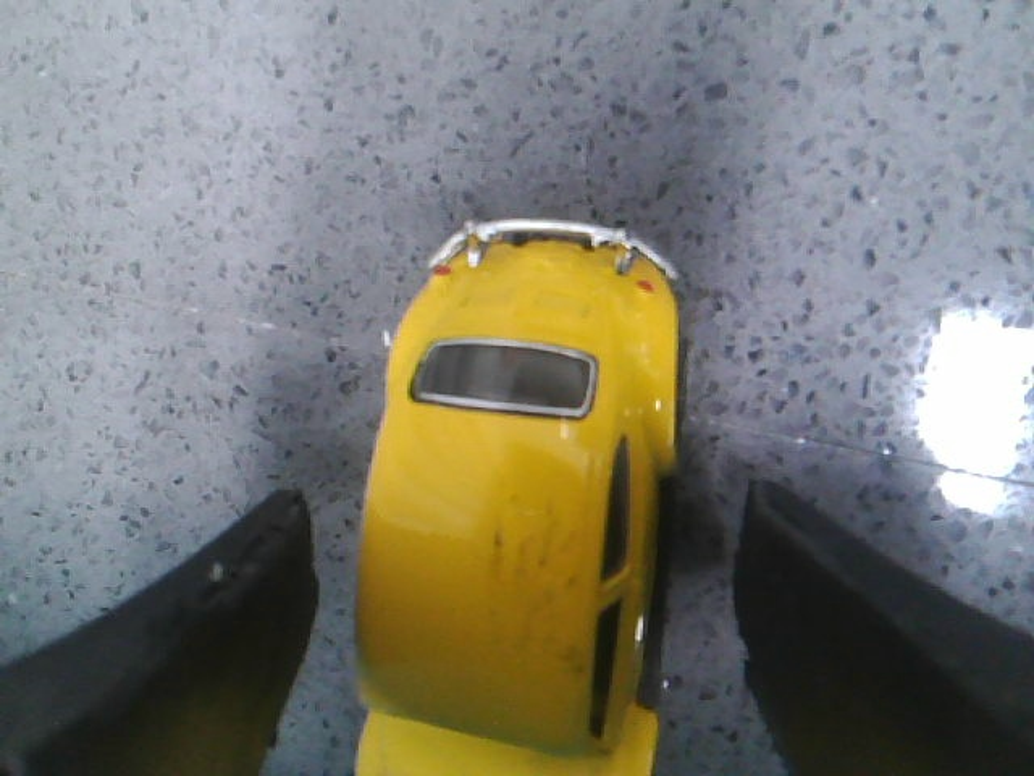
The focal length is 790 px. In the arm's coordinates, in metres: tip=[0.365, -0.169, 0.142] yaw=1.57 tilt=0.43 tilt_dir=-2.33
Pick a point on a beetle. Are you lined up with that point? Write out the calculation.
Beetle: pixel (509, 535)
Going straight down, the gripper lands at: (515, 582)
Error right in the image ~ 0.003 m
Error up in the image ~ 0.011 m
Image right, in the arm's axes = (cos(yaw), sin(yaw)) = (cos(1.57), sin(1.57)) = (0.001, 1.000)
Image up, in the arm's axes = (-sin(yaw), cos(yaw)) = (-1.000, 0.001)
Move = error right * image right + error up * image up = 0.003 * (0.001, 1.000) + 0.011 * (-1.000, 0.001) = (-0.011, 0.003) m
Goal = tip + move = (0.365, -0.169) + (-0.011, 0.003) = (0.354, -0.166) m
Distance to move = sqrt((-0.011)**2 + 0.003**2) = 0.011 m
Lined up (within 0.02 m)? 0.011 < 0.02, so yes
